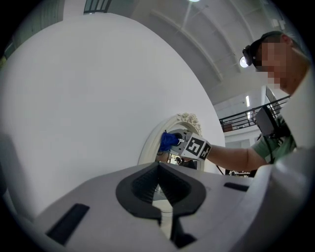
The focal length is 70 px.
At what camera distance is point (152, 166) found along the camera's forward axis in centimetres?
9.6

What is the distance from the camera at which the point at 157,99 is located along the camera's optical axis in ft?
1.396

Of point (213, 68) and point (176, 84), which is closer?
point (176, 84)

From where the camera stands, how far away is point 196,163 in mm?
504

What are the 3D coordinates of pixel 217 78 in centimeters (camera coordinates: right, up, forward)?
(338.9, 274.1, 318.0)

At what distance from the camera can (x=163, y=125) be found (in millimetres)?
360

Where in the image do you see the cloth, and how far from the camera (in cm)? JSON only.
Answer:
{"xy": [169, 142], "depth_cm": 31.6}

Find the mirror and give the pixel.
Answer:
(170, 157)

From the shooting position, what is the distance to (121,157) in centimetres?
25.4

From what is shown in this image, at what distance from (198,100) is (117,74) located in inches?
34.89

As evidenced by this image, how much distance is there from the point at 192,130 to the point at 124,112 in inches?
18.43

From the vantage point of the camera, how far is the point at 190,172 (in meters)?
0.075

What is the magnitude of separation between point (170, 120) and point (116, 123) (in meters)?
0.258

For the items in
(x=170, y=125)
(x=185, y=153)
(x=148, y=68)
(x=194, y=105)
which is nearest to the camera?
(x=185, y=153)

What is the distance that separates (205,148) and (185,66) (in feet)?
4.508

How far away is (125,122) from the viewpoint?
294mm

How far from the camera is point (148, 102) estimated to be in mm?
383

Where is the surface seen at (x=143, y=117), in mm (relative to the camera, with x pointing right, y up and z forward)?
(-69, 39, 349)

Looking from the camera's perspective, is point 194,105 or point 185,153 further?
point 194,105
